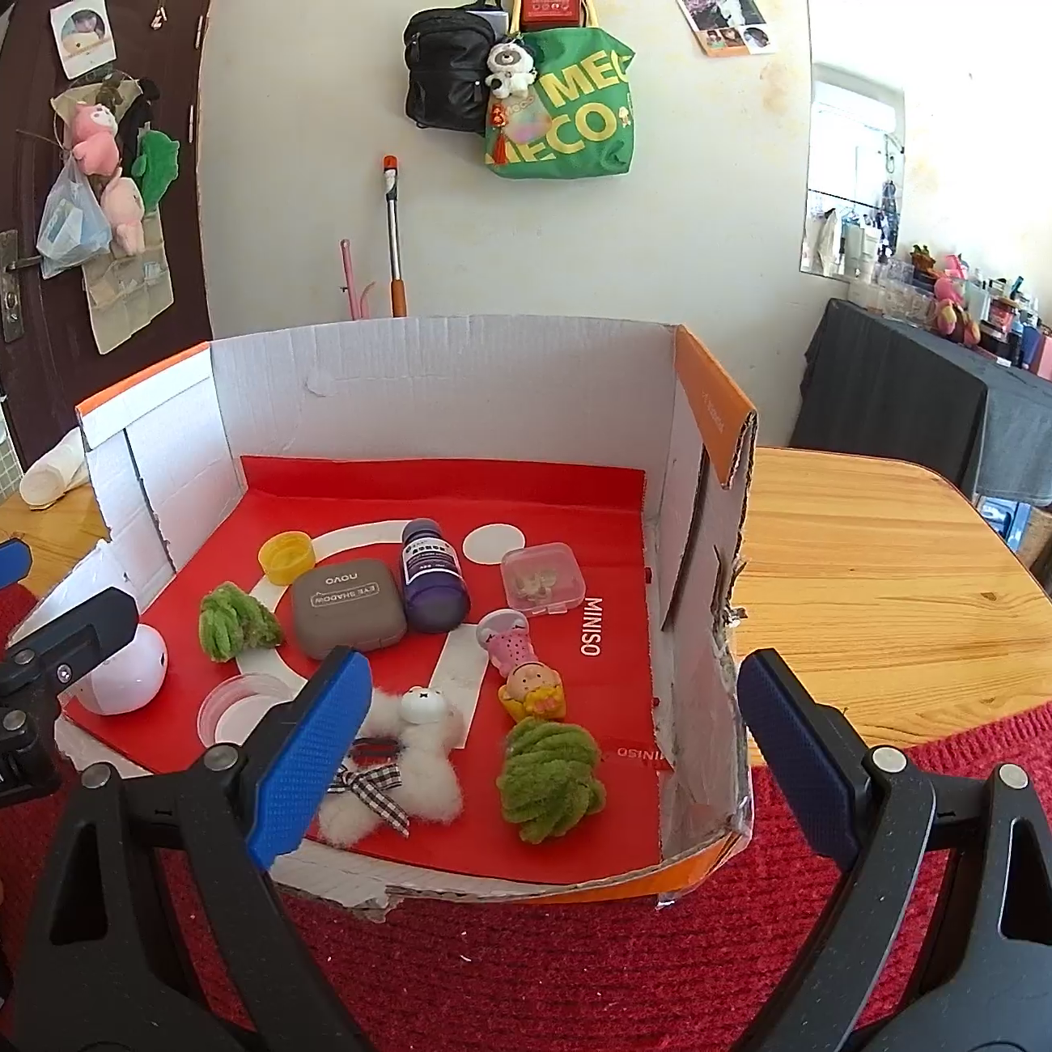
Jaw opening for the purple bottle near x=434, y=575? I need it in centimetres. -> 2.4 centimetres
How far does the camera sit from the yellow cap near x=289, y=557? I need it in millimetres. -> 218 millimetres
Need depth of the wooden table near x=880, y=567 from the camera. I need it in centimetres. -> 23.1 centimetres
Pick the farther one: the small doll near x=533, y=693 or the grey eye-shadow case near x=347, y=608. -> the grey eye-shadow case
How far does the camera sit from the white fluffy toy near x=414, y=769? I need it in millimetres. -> 122 millimetres
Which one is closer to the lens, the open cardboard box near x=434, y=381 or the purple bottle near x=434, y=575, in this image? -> the purple bottle
